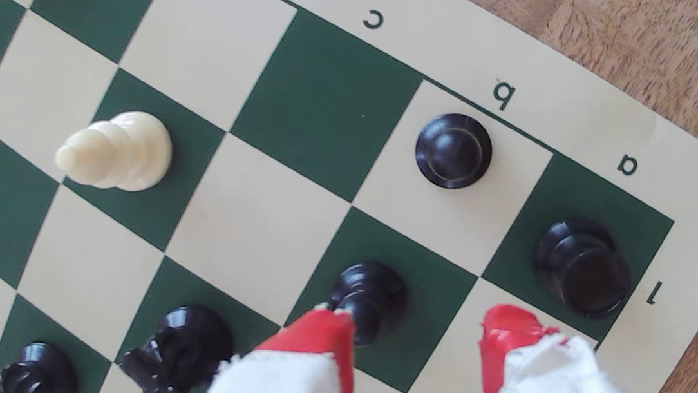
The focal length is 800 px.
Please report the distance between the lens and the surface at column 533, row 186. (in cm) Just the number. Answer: 19.0
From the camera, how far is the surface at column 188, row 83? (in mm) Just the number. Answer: 200
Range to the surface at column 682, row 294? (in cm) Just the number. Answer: 18.7
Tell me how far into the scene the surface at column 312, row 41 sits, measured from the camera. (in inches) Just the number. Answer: 7.7
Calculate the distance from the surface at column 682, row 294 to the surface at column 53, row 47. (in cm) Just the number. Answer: 18.1
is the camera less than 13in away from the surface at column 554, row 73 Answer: yes
